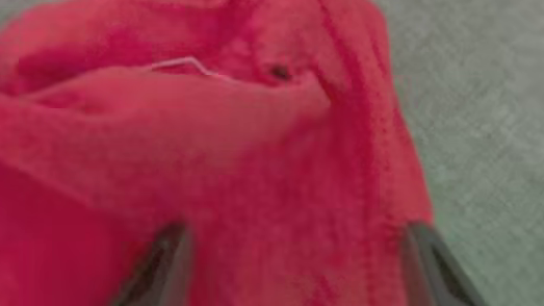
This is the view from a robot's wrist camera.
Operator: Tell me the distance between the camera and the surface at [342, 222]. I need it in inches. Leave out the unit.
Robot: 4.4
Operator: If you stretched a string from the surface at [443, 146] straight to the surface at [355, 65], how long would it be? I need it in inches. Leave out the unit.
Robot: 1.1
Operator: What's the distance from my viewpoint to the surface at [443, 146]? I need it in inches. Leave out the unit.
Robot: 4.7
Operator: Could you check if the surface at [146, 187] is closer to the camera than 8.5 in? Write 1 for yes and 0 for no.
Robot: 1
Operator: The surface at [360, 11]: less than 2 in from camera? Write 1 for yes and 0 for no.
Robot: 0
